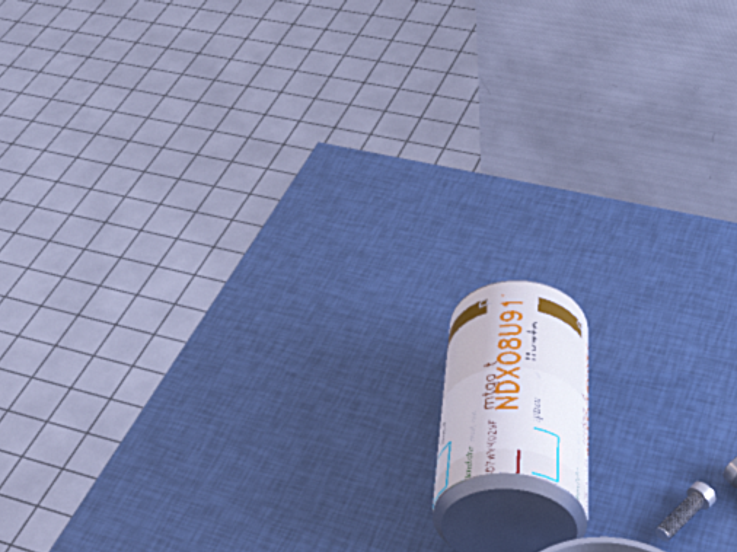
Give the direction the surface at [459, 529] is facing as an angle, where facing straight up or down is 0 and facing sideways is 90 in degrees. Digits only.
90

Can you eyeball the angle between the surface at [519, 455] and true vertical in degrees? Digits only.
83

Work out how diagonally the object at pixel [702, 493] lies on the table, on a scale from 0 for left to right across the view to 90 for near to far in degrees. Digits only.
44

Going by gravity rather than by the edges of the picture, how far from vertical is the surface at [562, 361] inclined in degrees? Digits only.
49

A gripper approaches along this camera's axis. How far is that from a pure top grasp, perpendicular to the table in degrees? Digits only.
46

